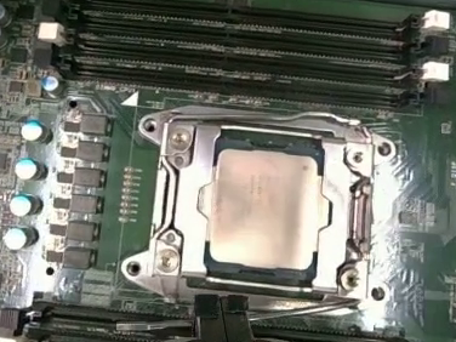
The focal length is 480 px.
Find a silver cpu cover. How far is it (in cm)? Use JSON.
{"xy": [252, 220], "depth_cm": 18.1}
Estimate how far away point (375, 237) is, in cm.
18.7
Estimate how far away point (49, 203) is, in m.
0.19
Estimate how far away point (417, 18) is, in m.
0.19
